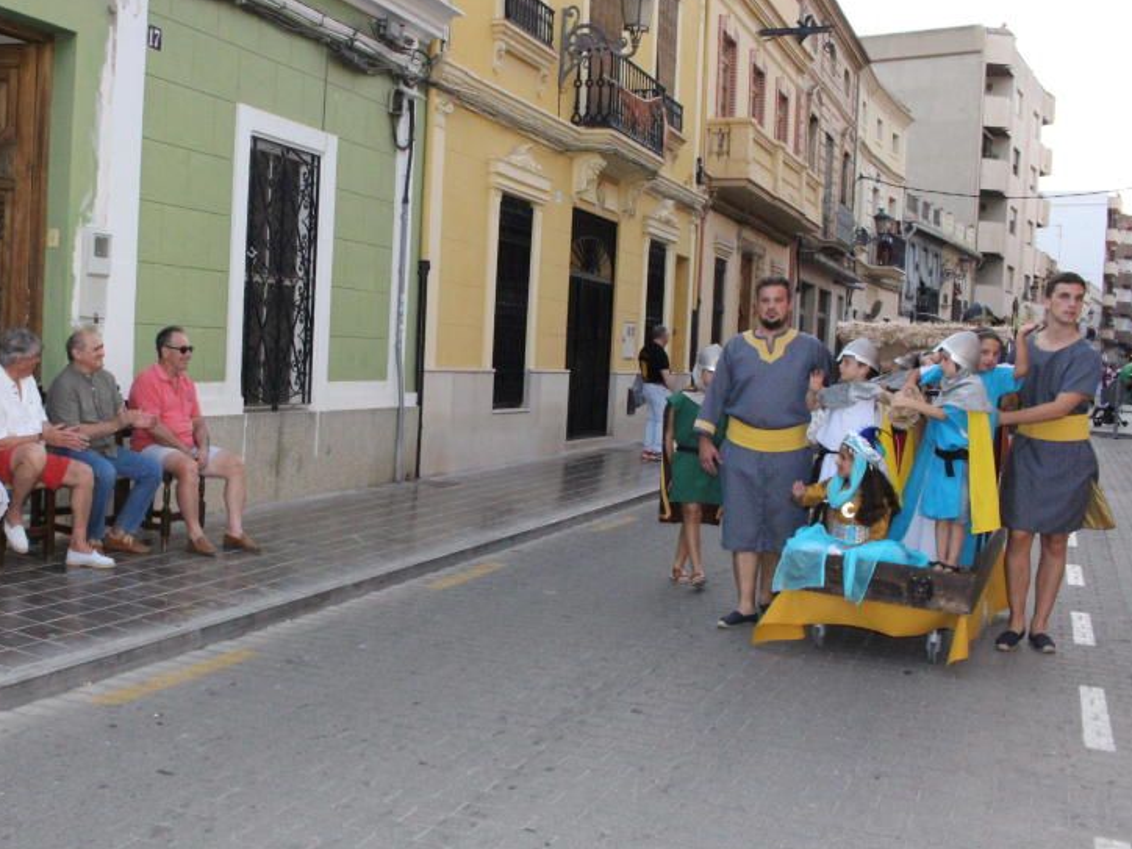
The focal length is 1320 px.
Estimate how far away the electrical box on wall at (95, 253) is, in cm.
877.0
